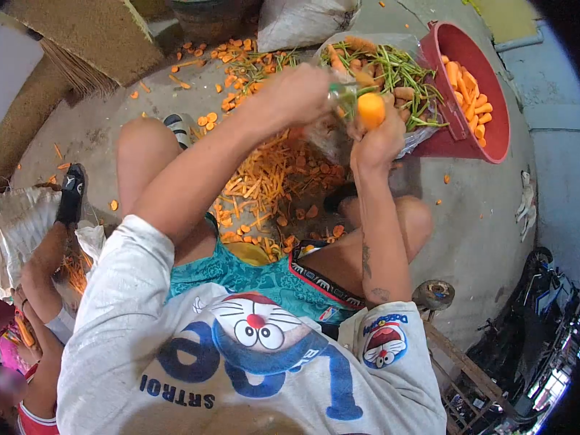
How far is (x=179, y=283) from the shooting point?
344 mm

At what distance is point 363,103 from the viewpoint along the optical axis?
0.24m

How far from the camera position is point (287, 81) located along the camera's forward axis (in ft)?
0.79

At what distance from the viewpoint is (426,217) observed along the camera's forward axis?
36.5cm

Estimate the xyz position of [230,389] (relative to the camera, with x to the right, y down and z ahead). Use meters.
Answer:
(-0.052, 0.164, 0.160)

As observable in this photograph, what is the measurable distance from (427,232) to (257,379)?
375 mm

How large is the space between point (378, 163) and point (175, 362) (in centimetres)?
31.4

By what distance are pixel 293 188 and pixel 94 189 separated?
2.775 ft

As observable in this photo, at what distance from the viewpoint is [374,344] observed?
26.7 cm

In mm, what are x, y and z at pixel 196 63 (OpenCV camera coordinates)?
(-352, -620, 670)

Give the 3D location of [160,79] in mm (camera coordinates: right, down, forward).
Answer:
(-498, -564, 653)

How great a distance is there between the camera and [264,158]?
2.552 ft

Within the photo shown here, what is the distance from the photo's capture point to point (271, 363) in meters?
0.21

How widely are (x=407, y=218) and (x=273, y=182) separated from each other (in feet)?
1.79

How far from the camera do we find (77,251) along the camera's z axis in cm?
67.9

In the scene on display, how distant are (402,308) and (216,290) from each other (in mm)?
314

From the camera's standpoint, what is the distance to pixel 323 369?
0.21 meters
